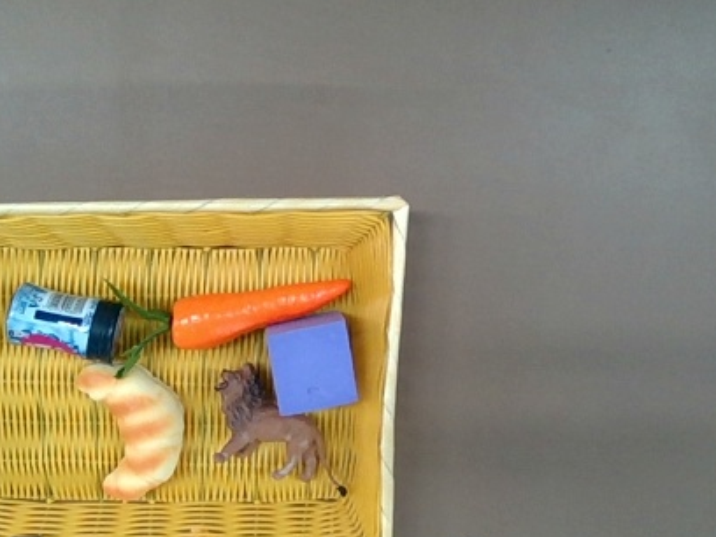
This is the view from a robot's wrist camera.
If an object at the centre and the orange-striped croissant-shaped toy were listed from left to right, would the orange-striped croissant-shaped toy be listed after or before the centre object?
Before
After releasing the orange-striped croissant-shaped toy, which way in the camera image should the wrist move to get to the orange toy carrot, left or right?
Right
